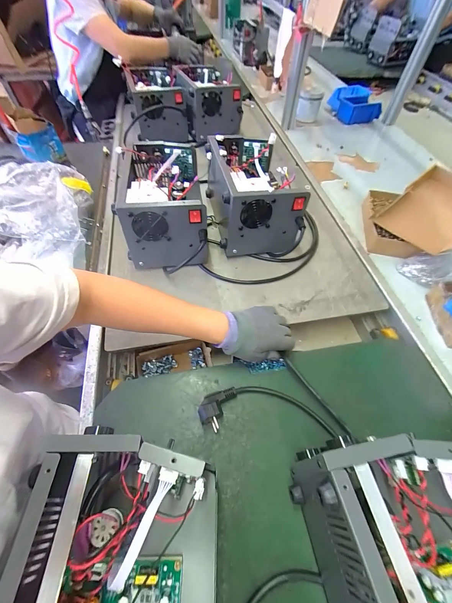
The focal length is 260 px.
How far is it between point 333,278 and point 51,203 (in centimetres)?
64.8

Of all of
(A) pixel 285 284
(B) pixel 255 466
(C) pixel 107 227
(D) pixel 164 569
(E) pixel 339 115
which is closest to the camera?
(D) pixel 164 569

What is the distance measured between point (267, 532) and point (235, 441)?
113 millimetres

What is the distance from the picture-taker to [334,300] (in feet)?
1.918

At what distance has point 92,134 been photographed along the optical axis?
3.330 feet

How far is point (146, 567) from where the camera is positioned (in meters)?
0.263

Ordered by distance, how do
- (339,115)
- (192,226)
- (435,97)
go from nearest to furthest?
1. (192,226)
2. (339,115)
3. (435,97)

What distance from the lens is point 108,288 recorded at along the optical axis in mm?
377

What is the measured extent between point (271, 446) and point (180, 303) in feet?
0.859

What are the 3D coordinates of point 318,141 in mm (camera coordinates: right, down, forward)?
(356, -612, 1002)

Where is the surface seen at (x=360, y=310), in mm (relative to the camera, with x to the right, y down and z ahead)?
(294, 20, 571)

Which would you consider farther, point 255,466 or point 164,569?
point 255,466

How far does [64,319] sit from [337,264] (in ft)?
1.895

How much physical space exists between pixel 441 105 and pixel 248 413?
204.8 centimetres

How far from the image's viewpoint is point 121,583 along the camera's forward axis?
210 millimetres

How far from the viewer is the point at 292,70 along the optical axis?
1109mm

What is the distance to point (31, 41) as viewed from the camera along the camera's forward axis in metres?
1.391

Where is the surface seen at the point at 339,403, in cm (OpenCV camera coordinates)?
(19.5, 17.6, 44.8)

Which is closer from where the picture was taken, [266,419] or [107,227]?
[266,419]

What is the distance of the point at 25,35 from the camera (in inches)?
54.24

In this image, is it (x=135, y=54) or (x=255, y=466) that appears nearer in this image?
(x=255, y=466)

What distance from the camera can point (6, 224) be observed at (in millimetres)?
542

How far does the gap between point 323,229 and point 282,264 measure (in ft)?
0.592
